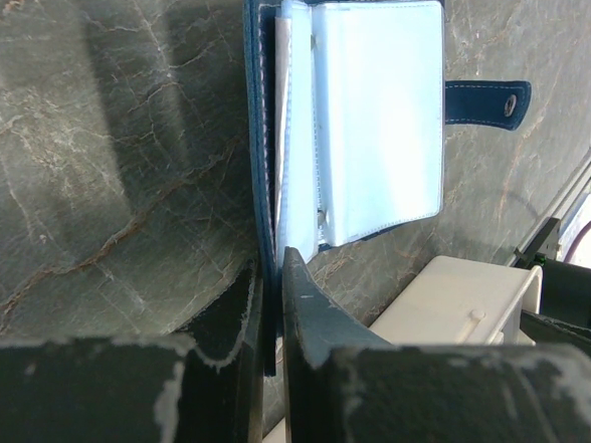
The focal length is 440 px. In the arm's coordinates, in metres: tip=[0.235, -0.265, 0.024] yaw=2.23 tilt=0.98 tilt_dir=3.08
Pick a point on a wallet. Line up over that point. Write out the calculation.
Wallet: at (353, 100)
Going straight down, the gripper lands at: (240, 246)
Error right in the image ≈ 0.031 m
Error up in the image ≈ 0.053 m
Image right, in the arm's axes = (cos(yaw), sin(yaw)) = (cos(2.23), sin(2.23)) = (-0.612, 0.790)
Image up, in the arm's axes = (-sin(yaw), cos(yaw)) = (-0.790, -0.612)
Move = error right * image right + error up * image up = 0.031 * (-0.612, 0.790) + 0.053 * (-0.790, -0.612) = (-0.061, -0.008) m
New position = tip + move = (0.235, -0.265) + (-0.061, -0.008) = (0.174, -0.273) m
Distance to move = sqrt((-0.061)^2 + (-0.008)^2) = 0.062 m
Lined up before the move (within 0.02 m)? 0.062 >= 0.02, so no
